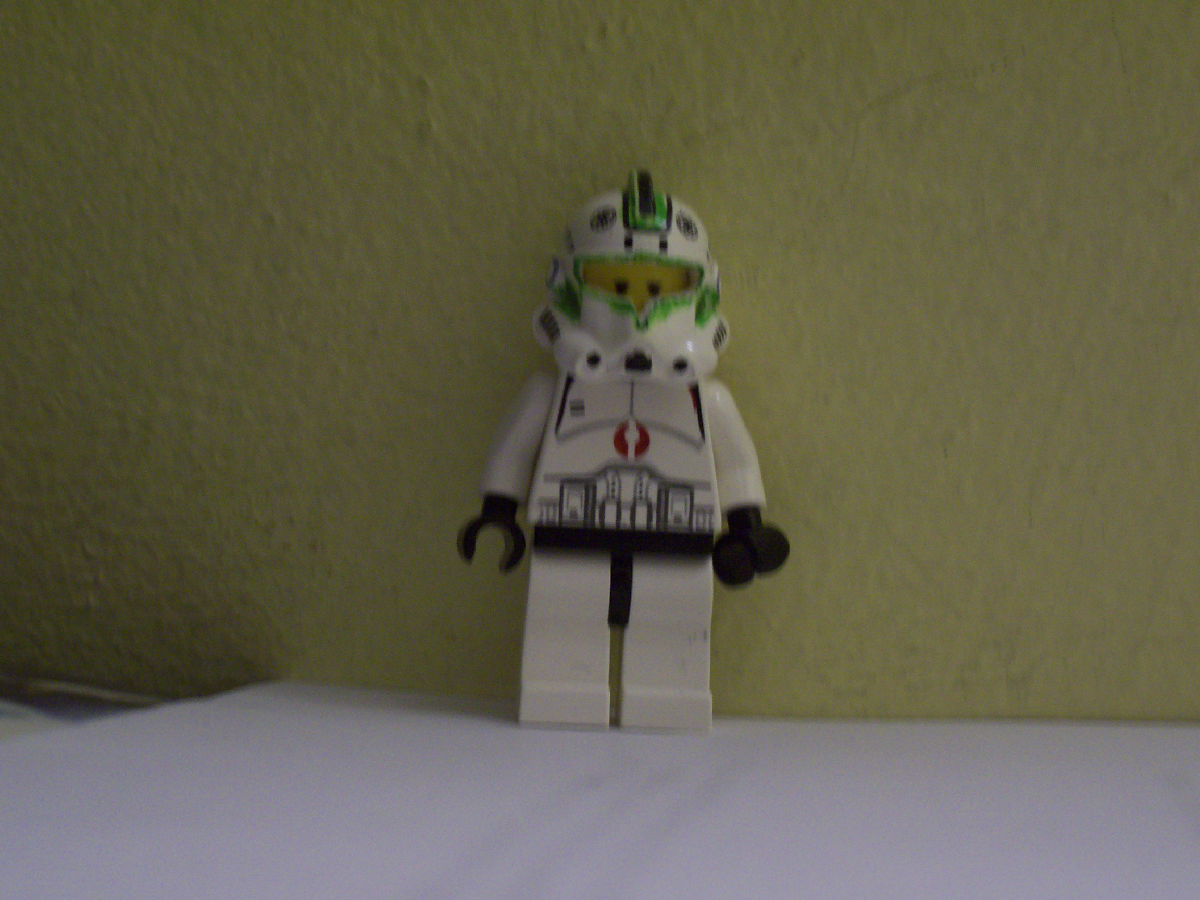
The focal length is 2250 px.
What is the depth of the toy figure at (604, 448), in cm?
18.8
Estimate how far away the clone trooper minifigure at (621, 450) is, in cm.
18.8
